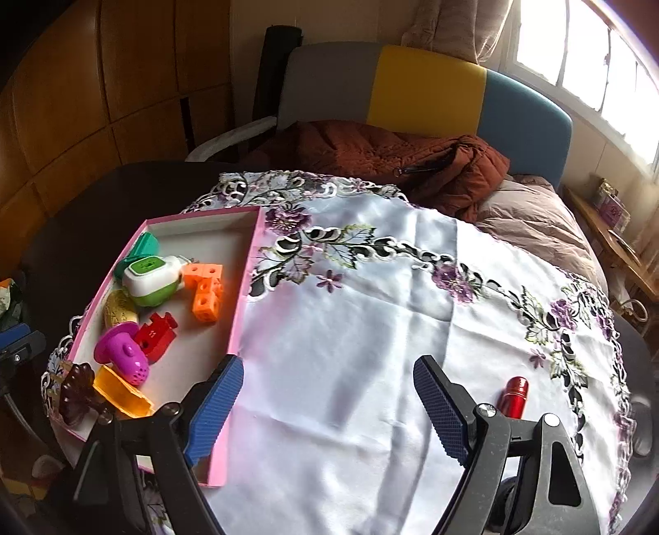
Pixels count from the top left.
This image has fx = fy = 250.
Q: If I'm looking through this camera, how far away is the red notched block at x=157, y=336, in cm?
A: 19.1 centimetres
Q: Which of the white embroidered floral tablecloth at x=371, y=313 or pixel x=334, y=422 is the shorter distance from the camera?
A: pixel x=334, y=422
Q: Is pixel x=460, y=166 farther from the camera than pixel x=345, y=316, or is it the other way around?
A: pixel x=460, y=166
